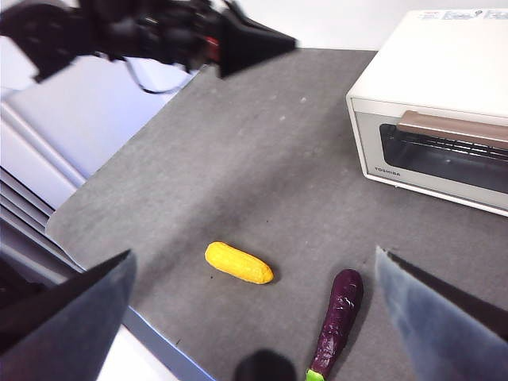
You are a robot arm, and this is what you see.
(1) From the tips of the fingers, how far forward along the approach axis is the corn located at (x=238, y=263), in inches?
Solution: 14.7 inches.
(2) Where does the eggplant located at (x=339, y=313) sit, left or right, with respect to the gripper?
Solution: Right.
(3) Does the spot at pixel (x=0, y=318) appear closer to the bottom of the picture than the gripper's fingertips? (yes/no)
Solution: Yes.
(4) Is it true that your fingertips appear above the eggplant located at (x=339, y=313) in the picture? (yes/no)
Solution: Yes.
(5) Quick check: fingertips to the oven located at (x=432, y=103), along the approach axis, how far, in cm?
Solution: 30.9 centimeters.
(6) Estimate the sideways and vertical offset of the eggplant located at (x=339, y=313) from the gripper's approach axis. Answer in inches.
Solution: Right 4.1 inches, then down 9.8 inches.
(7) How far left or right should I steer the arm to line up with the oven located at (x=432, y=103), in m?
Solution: Right 0.201 meters.
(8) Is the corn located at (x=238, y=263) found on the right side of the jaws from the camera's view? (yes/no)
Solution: No.
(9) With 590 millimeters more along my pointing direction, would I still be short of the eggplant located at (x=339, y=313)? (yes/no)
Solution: No.
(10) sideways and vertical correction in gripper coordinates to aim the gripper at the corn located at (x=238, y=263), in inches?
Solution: Left 1.3 inches, then down 9.7 inches.
